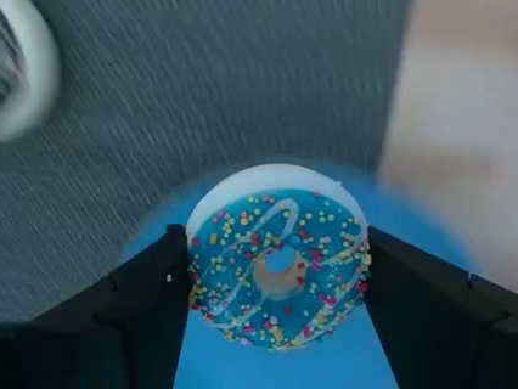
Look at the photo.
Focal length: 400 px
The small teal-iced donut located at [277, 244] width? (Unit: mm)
42 mm
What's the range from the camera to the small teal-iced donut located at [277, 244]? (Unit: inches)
3.5 in
